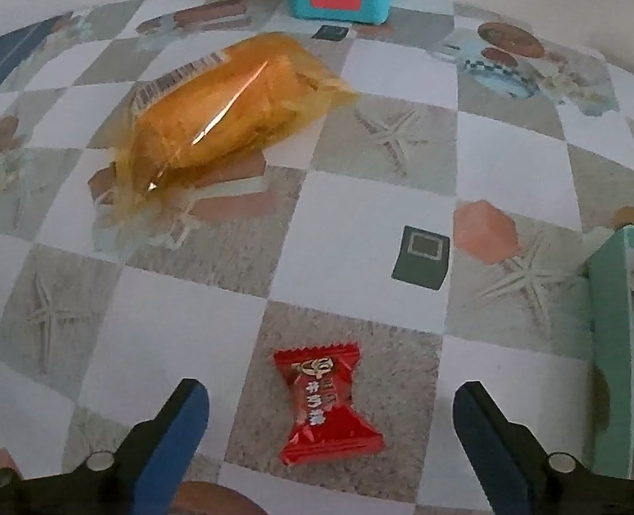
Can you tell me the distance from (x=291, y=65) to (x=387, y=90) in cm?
6.7

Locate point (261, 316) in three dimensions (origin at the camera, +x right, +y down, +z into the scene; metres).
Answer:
(-0.020, 0.021, 0.138)

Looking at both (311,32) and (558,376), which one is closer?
(558,376)

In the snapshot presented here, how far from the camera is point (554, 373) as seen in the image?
12.3 centimetres

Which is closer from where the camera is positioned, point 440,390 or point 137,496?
point 137,496

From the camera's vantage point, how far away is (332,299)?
0.140m

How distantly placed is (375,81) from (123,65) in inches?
6.99

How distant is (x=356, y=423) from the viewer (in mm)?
102

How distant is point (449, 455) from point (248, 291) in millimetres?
95

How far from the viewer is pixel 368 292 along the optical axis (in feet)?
0.462

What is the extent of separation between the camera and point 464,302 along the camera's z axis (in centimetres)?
13.7

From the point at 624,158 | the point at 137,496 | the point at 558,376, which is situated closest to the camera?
the point at 137,496

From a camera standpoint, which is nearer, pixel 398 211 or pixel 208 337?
pixel 208 337

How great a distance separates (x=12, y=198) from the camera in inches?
6.85

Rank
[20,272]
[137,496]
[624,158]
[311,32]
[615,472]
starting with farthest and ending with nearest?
[311,32] → [624,158] → [20,272] → [615,472] → [137,496]

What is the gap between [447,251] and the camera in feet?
0.484

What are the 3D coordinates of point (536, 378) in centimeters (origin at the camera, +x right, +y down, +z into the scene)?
(8.3, 4.5, 12.2)

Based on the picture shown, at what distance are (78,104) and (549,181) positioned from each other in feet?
0.946

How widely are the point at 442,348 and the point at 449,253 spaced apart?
1.55 inches

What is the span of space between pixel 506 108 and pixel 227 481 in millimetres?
227

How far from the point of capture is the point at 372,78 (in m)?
0.199

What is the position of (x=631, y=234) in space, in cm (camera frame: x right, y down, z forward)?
(12.8, -1.2, 11.7)

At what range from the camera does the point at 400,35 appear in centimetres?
22.4
